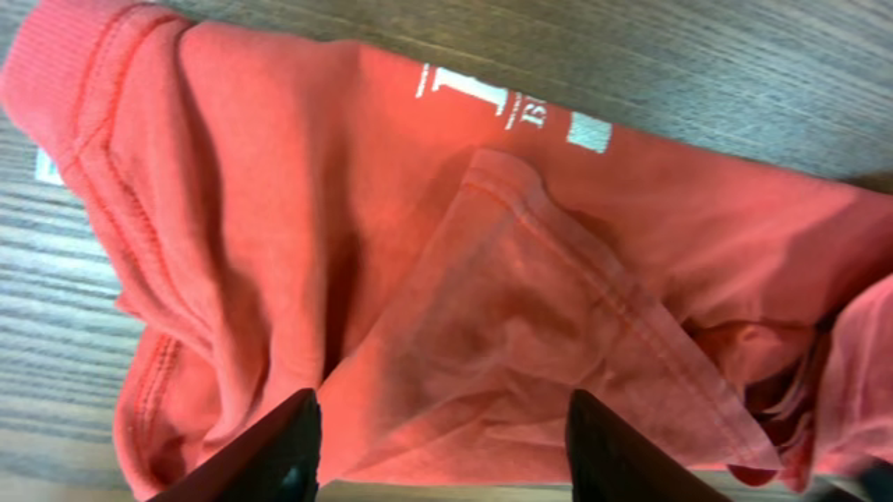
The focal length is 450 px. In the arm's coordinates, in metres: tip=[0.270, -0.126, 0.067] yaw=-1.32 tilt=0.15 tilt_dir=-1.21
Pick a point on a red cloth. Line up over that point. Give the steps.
Red cloth: at (416, 244)
Going straight down, the gripper lands at: (418, 282)
Gap right in the image ≈ 0.000 m
Gap up in the image ≈ 0.008 m
Image right, in the arm's axes = (cos(yaw), sin(yaw)) = (cos(-1.32), sin(-1.32)) = (0.248, -0.969)
Image up, in the arm's axes = (-sin(yaw), cos(yaw)) = (0.969, 0.248)
Move = gap right × image right + gap up × image up = 0.000 × (0.248, -0.969) + 0.008 × (0.969, 0.248) = (0.008, 0.002) m
Target = tip + move = (0.270, -0.126) + (0.008, 0.002) = (0.278, -0.124) m
Distance to move = √(0.008² + 0.002²) = 0.008 m
Lined up before moving (within 0.02 m)? 0.008 < 0.02, so yes
